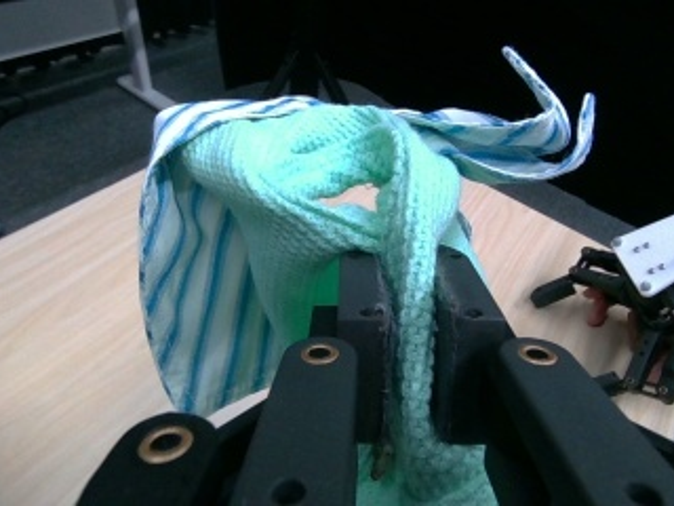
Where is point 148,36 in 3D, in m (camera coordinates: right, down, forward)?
(-0.838, -0.965, 2.064)

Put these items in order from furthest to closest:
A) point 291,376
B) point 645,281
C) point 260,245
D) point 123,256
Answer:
point 123,256 > point 645,281 > point 260,245 > point 291,376

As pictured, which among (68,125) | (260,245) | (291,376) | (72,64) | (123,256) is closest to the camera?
(291,376)

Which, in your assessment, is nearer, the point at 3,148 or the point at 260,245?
the point at 260,245

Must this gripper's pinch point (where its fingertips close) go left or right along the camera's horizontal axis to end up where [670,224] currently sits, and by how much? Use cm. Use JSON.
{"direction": "right", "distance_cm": 23.0}

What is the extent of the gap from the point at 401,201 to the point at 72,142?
1.758 meters

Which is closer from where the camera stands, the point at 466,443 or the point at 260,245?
the point at 466,443

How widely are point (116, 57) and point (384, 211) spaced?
2.251m

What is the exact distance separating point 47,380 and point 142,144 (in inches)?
55.97

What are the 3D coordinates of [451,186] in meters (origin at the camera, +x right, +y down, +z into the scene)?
(0.028, -0.016, 0.109)

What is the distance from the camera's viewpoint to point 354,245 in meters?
0.105

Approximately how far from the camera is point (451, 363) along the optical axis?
0.077 meters

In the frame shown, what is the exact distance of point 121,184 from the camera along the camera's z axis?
19.31 inches

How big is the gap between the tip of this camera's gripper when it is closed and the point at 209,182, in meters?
0.054

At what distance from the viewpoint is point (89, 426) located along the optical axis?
1.045 ft

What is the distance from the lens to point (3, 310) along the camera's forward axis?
372 mm

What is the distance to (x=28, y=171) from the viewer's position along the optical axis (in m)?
1.447

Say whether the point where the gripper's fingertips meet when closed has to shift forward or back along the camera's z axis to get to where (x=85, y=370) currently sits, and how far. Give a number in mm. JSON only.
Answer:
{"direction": "forward", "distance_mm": 234}

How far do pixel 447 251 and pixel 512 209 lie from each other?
477 mm

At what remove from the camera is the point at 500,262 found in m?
0.473

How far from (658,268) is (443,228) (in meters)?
0.296

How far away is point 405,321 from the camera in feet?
0.285

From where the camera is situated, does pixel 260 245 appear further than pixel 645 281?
No

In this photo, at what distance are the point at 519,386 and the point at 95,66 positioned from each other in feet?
7.385

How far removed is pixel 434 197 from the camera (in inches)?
3.95

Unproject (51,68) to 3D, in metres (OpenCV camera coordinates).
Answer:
(-1.137, -0.737, 1.862)

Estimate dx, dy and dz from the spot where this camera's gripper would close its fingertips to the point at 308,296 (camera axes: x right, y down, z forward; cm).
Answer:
(-2.3, 0.5, 1.1)
